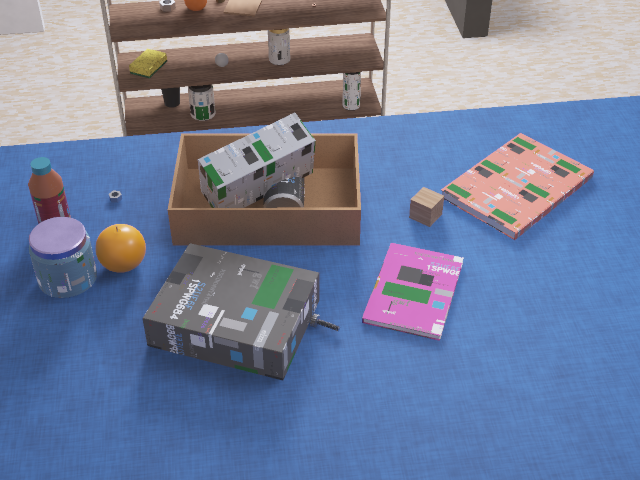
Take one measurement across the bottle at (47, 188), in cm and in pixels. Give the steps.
Real span ≈ 5.1 cm
Edges: (30, 193), (62, 185)
Apparent span = √((62 − 30)² + (193 − 185)²) = 33 px
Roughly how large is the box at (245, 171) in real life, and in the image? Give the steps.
Real span ≈ 19.7 cm
Edges: (202, 193), (312, 138)
Apparent span = √((312 − 202)² + (193 − 138)²) = 123 px
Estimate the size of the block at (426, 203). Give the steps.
Real span ≈ 5.5 cm
Edges: (419, 222), (432, 191)
Apparent span = √((432 − 419)² + (222 − 191)²) = 34 px
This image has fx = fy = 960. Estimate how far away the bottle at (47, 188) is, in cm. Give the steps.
Distance from the camera = focal length × real span / apparent span = 960 × 5.1 / 33 = 148.4 cm
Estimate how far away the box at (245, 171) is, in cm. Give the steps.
Distance from the camera = focal length × real span / apparent span = 960 × 19.7 / 123 = 153.8 cm
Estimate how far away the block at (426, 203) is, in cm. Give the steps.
Distance from the camera = focal length × real span / apparent span = 960 × 5.5 / 34 = 155.3 cm
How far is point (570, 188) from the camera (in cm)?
161.7
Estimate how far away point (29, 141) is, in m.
3.325
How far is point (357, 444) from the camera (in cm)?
125.3
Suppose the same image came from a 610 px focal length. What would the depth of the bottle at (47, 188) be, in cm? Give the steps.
Distance from the camera = focal length × real span / apparent span = 610 × 5.1 / 33 = 94.3 cm
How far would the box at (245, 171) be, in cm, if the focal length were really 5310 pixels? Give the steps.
Distance from the camera = focal length × real span / apparent span = 5310 × 19.7 / 123 = 850.5 cm
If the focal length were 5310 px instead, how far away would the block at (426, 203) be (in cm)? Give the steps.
Distance from the camera = focal length × real span / apparent span = 5310 × 5.5 / 34 = 859.0 cm
